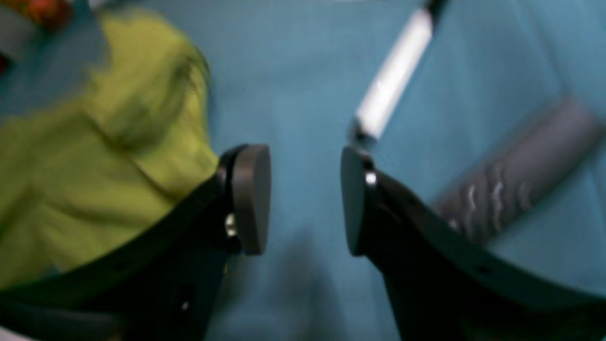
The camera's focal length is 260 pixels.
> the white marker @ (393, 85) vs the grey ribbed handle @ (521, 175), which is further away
The white marker.
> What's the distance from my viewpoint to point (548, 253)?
I'd estimate 152 millimeters.
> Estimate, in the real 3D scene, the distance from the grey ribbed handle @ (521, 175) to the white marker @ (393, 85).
Roughly 98 millimeters.
